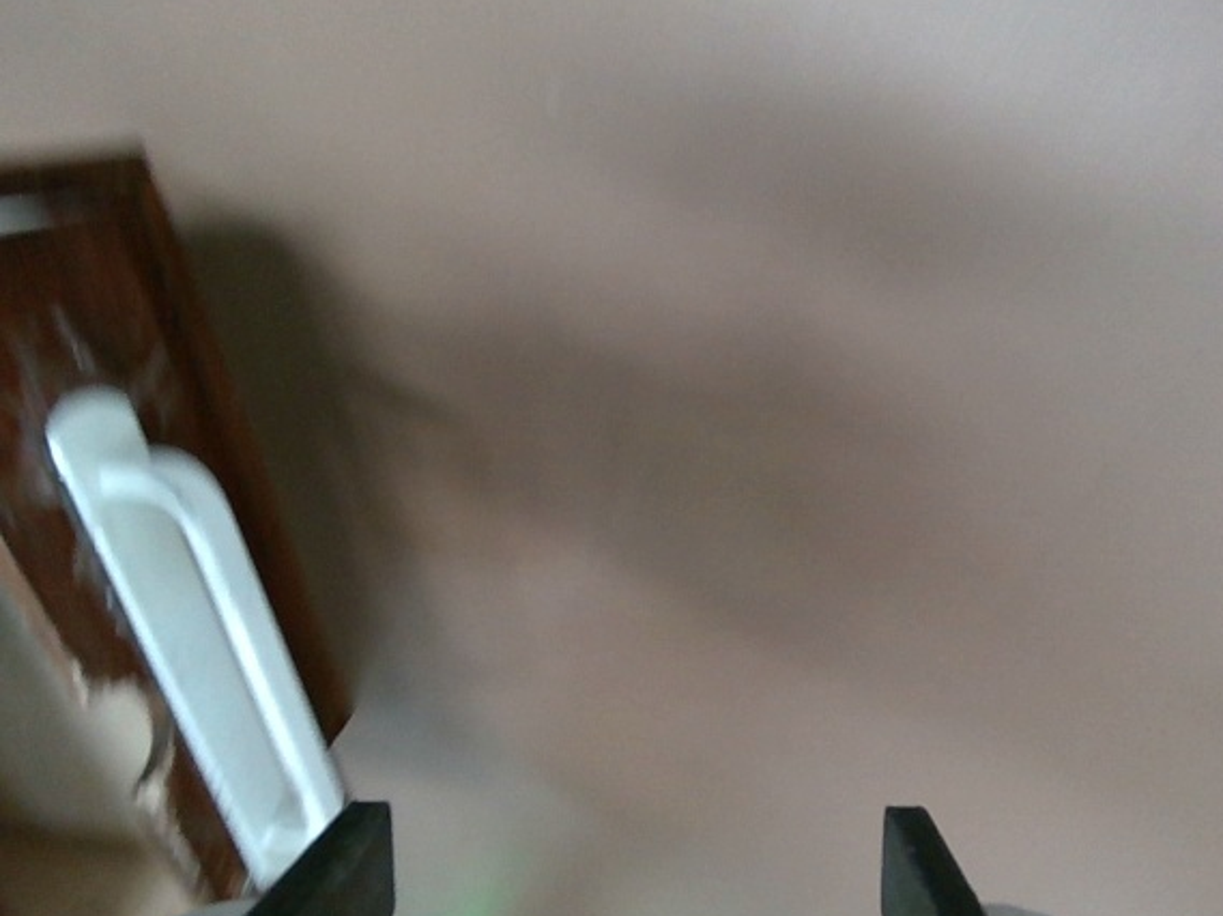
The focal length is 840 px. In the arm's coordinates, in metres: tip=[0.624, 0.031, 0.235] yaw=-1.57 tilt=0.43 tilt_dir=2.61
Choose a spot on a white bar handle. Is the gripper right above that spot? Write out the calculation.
White bar handle: pixel (155, 512)
Going straight down, the gripper lands at: (783, 358)
Error right in the picture ~ -0.205 m
Error up in the picture ~ -0.020 m
Picture right, in the arm's axes = (cos(yaw), sin(yaw)) = (cos(-1.57), sin(-1.57)) = (0.001, -1.000)
Picture up, in the arm's axes = (-sin(yaw), cos(yaw)) = (1.000, 0.001)
Move = error right * picture right + error up * picture up = -0.205 * (0.001, -1.000) + (-0.020) * (1.000, 0.001) = (-0.020, 0.205) m
Target = tip + move = (0.624, 0.031) + (-0.020, 0.205) = (0.604, 0.236) m
Distance to move = sqrt((-0.020)**2 + 0.205**2) = 0.206 m
Lined up (within 0.02 m)? 0.206 >= 0.02, so no
